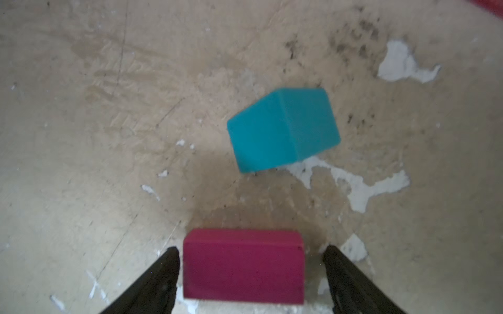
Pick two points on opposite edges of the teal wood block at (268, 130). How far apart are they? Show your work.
True size ≈ 5.7 cm
Endpoints: (231, 142), (332, 111)
Size in the image = √((332 − 231)² + (142 − 111)²) = 106 px
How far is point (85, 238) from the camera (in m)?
0.108
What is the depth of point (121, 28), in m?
0.107
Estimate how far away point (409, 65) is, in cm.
9.6
